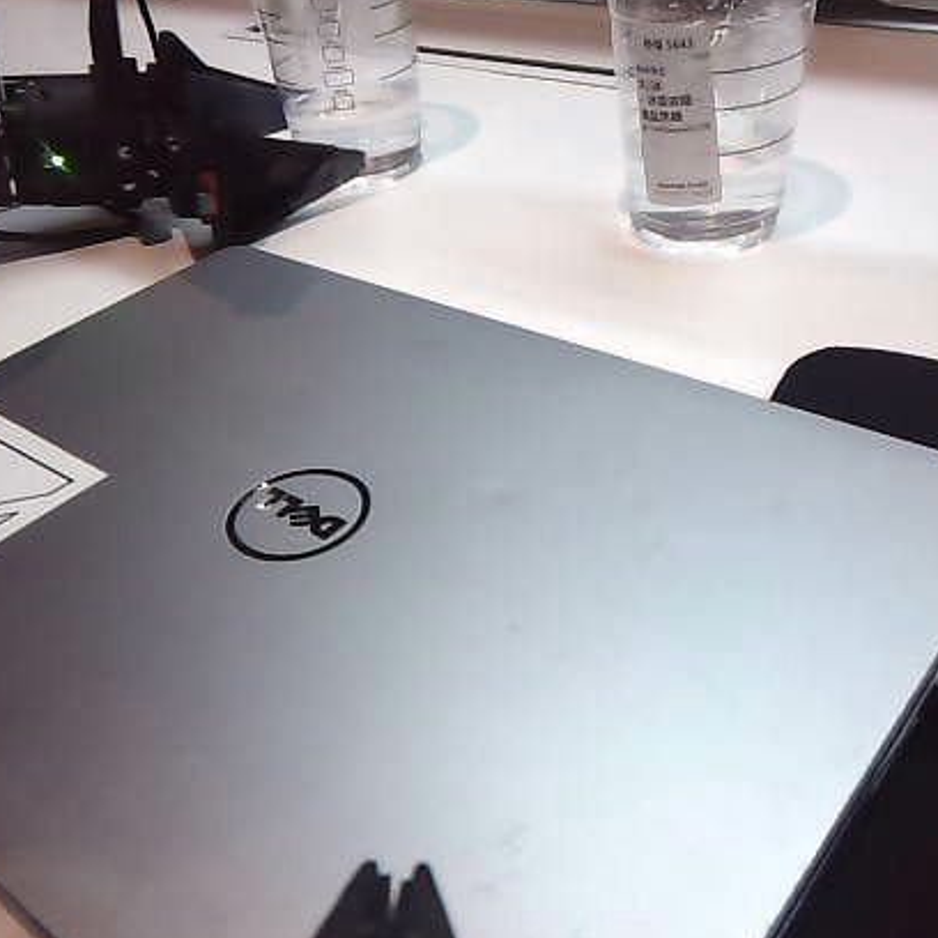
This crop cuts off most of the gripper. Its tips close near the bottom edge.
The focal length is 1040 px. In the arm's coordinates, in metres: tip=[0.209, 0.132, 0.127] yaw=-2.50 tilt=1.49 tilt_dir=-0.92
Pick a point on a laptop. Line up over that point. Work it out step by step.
Laptop: at (297, 573)
Spot straight below the gripper: below the picture
Gap right in the picture ≈ -0.050 m
Gap up in the picture ≈ 0.146 m
Picture right, in the arm's axes = (cos(yaw), sin(yaw)) = (cos(-2.50), sin(-2.50)) = (-0.801, -0.598)
Picture up, in the arm's axes = (-sin(yaw), cos(yaw)) = (0.598, -0.801)
Move = gap right * picture right + gap up * picture up = -0.050 * (-0.801, -0.598) + 0.146 * (0.598, -0.801) = (0.127, -0.087) m
New position = tip + move = (0.209, 0.132) + (0.127, -0.087) = (0.336, 0.045) m
Length of the move = sqrt(0.127^2 + (-0.087)^2) = 0.154 m
Already lined up (within 0.02 m)? 0.154 >= 0.02, so no
